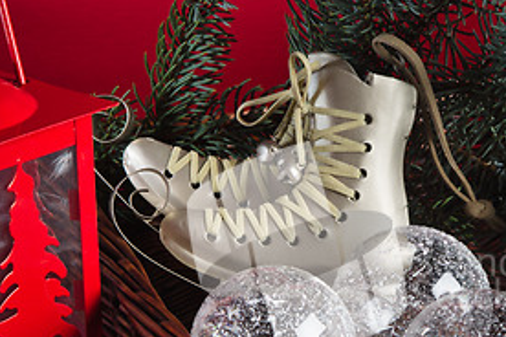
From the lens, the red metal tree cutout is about 946 millimeters away.
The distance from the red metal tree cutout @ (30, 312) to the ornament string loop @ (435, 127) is 223 millimeters.
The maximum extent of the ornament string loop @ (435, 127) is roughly 112 millimeters.
